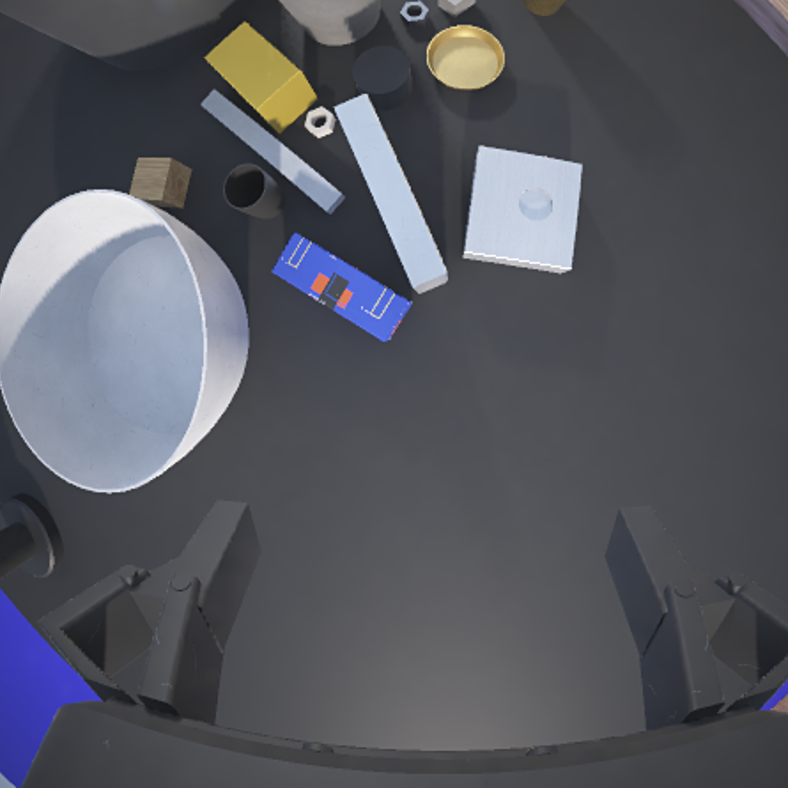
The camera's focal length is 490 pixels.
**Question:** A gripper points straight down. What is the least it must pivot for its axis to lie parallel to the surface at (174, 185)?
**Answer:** approximately 1°

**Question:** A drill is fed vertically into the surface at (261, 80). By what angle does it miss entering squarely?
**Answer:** approximately 0°

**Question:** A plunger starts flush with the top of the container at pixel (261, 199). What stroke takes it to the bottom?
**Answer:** approximately 0.042 m

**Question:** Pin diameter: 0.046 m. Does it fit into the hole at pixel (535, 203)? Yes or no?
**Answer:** no

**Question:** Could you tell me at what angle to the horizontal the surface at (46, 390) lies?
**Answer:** approximately 82°

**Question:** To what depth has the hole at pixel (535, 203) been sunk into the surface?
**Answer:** approximately 0.004 m

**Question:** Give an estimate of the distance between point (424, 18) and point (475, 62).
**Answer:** approximately 0.055 m

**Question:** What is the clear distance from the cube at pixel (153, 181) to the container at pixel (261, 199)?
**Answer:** approximately 0.058 m

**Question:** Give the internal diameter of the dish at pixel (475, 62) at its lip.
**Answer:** approximately 0.056 m

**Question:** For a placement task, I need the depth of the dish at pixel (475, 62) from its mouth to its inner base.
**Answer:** approximately 0.009 m

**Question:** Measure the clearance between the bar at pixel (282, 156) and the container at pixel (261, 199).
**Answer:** approximately 0.008 m

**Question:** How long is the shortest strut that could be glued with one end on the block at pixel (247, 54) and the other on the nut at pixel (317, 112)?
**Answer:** approximately 0.008 m

